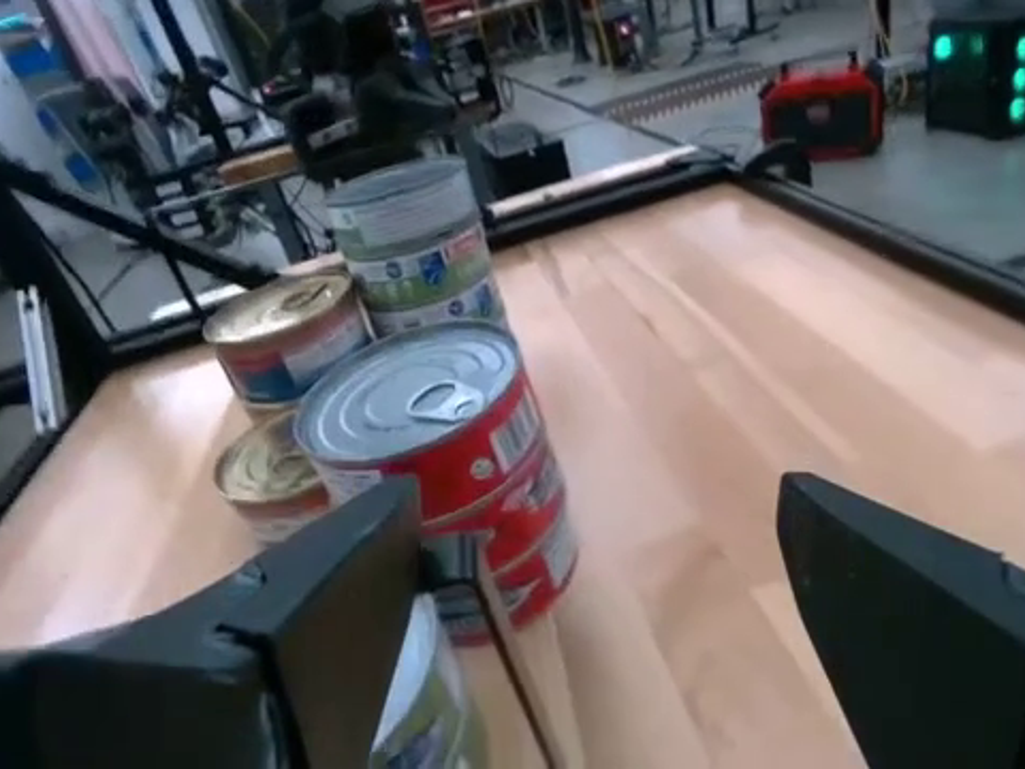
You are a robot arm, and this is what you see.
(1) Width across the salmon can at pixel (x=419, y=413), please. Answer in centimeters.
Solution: 7.9 cm.
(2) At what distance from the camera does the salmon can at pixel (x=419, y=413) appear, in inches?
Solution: 9.8 in.
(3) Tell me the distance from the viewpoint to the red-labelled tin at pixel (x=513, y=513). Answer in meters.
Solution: 0.256 m.
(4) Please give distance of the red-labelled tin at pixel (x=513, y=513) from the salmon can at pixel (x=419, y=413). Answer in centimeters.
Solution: 5.0 cm.
